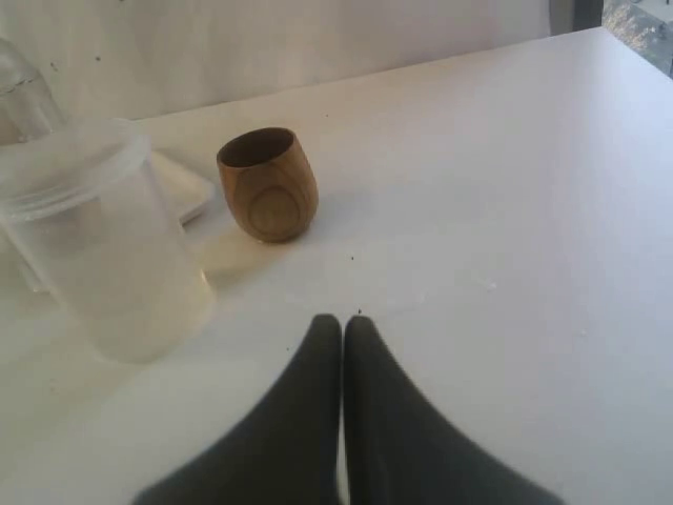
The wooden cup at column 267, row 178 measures eight centimetres across.
